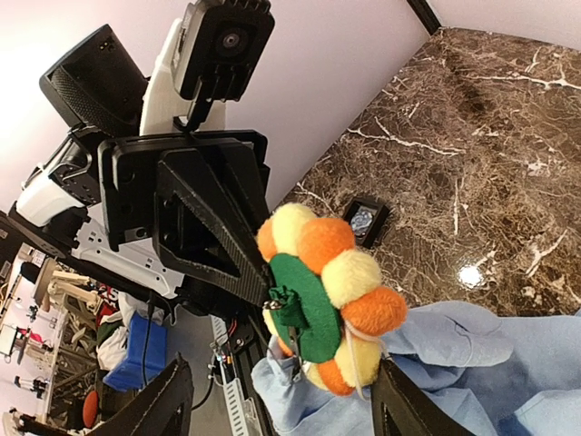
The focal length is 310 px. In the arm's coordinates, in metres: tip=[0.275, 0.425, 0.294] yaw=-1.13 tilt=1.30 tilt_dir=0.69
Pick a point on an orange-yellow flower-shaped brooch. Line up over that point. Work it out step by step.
Orange-yellow flower-shaped brooch: pixel (329, 295)
Spot straight below the gripper: (315, 384)
Offset right in the image ≈ 0.025 m
Offset up in the image ≈ 0.019 m
Image right, in the arm's axes = (cos(yaw), sin(yaw)) = (cos(-1.13), sin(-1.13)) = (0.427, -0.904)
Image up, in the arm's axes = (-sin(yaw), cos(yaw)) = (0.904, 0.427)
Move = offset right × image right + offset up × image up = 0.025 × (0.427, -0.904) + 0.019 × (0.904, 0.427) = (0.028, -0.014) m
New position = tip + move = (0.275, 0.425) + (0.028, -0.014) = (0.303, 0.411) m
Length of the move = √(0.028² + (-0.014)²) = 0.031 m
Lined up before moving (within 0.02 m)? 0.031 ≥ 0.02, so no
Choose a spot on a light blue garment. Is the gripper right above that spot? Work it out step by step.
Light blue garment: pixel (503, 376)
Spot straight below the gripper: (315, 384)
Offset right in the image ≈ 0.049 m
Offset up in the image ≈ 0.015 m
Image right, in the arm's axes = (cos(yaw), sin(yaw)) = (cos(-1.13), sin(-1.13)) = (0.427, -0.904)
Image up, in the arm's axes = (-sin(yaw), cos(yaw)) = (0.904, 0.427)
Move = offset right × image right + offset up × image up = 0.049 × (0.427, -0.904) + 0.015 × (0.904, 0.427) = (0.034, -0.038) m
New position = tip + move = (0.275, 0.425) + (0.034, -0.038) = (0.309, 0.387) m
Length of the move = √(0.034² + (-0.038)²) = 0.051 m
Lined up (within 0.02 m)? 0.051 ≥ 0.02, so no
